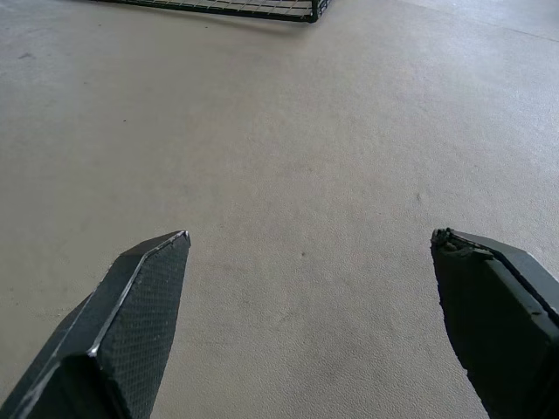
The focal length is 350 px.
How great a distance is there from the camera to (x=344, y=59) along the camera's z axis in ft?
0.711

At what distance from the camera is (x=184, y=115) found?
0.189 meters

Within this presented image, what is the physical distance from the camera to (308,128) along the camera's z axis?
17.9 cm

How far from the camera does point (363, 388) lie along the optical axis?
0.333 feet

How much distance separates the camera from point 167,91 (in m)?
0.204

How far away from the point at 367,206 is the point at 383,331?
55mm

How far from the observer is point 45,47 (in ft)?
0.812

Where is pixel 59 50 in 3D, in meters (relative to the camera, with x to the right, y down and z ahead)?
(-0.154, -0.113, 0.243)

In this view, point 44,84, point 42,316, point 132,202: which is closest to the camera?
point 42,316

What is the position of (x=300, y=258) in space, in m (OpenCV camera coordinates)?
(0.010, 0.019, 0.133)

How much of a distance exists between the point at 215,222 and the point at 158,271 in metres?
0.067

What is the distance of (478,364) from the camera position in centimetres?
7.4

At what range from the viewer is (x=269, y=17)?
25.5 cm

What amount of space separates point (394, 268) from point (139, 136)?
0.458 feet

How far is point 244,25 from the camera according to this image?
0.249 metres

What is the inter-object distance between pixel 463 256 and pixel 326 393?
57 mm

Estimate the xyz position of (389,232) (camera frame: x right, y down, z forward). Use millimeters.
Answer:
(46, 10, 138)

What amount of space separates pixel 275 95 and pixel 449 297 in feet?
0.482

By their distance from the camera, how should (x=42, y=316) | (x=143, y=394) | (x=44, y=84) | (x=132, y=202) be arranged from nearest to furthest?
1. (x=143, y=394)
2. (x=42, y=316)
3. (x=132, y=202)
4. (x=44, y=84)

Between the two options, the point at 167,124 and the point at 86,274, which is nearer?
the point at 86,274

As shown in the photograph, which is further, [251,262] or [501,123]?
[501,123]

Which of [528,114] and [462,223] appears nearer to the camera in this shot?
[462,223]

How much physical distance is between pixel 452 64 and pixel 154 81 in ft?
0.600
